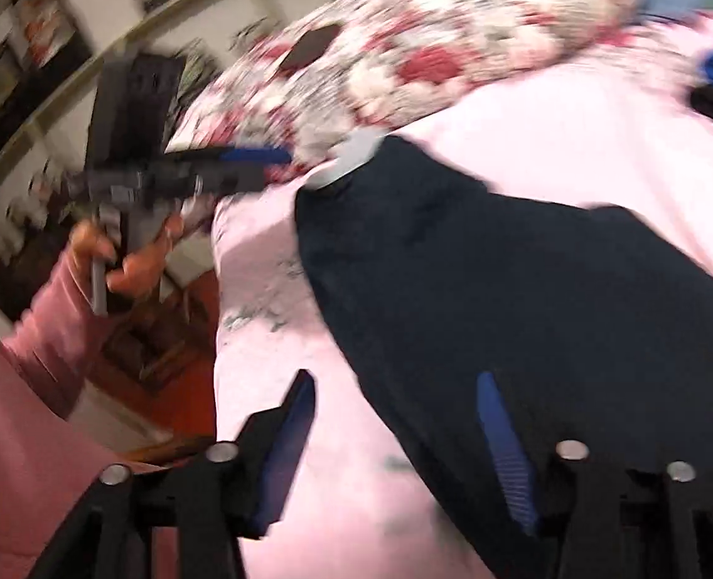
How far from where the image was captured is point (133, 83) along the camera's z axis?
0.200m

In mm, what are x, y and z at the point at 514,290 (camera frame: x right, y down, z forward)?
(87, 1, 200)

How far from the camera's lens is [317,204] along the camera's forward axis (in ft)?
1.061

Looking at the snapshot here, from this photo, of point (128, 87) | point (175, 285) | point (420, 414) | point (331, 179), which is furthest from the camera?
point (175, 285)

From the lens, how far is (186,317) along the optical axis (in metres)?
1.599

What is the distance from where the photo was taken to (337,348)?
9.06 inches

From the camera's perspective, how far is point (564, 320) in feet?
0.568

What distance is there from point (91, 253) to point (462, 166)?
0.335 meters

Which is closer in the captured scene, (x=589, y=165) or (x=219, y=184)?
(x=219, y=184)

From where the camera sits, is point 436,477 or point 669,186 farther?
point 669,186

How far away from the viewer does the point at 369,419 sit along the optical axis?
0.617ft

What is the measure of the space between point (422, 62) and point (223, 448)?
1.533 feet

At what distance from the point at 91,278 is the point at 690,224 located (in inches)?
17.65

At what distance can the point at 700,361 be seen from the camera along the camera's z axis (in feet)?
0.398

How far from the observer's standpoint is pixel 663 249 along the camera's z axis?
0.512ft

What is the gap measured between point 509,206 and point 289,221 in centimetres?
21.9

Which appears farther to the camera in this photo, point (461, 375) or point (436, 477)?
point (461, 375)

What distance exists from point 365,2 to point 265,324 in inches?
24.25

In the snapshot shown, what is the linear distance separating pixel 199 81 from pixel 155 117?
2.037 metres

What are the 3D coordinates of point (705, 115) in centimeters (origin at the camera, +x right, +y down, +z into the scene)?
(32.0, -16.4, 21.9)

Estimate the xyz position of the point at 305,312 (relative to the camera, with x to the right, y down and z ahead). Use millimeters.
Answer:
(-35, 16, 267)

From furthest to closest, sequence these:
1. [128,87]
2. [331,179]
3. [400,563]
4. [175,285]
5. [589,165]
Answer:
1. [175,285]
2. [331,179]
3. [589,165]
4. [128,87]
5. [400,563]

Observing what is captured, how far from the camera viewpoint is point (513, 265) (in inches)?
8.23
